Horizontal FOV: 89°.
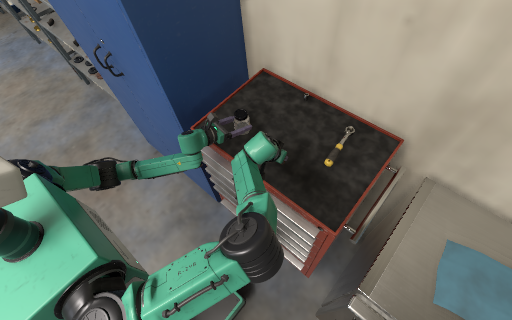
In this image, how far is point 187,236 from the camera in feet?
5.948

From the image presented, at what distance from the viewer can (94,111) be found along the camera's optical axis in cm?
252.9

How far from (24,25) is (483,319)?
4.385 metres

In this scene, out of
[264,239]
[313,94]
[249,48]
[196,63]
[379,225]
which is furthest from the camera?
[379,225]

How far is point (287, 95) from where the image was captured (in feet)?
3.723

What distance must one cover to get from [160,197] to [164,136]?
61.4 cm

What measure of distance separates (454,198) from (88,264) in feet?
3.687

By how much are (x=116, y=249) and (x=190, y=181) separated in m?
1.519

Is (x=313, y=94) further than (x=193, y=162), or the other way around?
(x=313, y=94)

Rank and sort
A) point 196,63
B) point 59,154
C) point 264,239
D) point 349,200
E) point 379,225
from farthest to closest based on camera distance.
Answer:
point 59,154
point 379,225
point 196,63
point 349,200
point 264,239

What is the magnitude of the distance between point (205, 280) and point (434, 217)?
0.880m

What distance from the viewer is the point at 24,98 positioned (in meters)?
2.701

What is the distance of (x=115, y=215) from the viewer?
1.934 m

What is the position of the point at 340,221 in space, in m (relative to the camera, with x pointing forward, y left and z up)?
(0.826, -0.266, -0.194)

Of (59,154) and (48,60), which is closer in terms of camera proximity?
(59,154)

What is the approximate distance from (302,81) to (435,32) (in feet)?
1.704

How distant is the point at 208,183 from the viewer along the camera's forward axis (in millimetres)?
1649

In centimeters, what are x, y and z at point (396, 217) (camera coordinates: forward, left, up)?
(102.4, -54.8, -22.4)

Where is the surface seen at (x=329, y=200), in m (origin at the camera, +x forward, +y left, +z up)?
(0.866, -0.242, -0.134)

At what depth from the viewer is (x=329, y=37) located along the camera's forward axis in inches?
34.86

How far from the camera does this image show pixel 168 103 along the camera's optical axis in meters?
1.067

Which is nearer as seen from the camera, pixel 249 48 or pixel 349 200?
pixel 349 200

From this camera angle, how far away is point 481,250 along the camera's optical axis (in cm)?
85.5
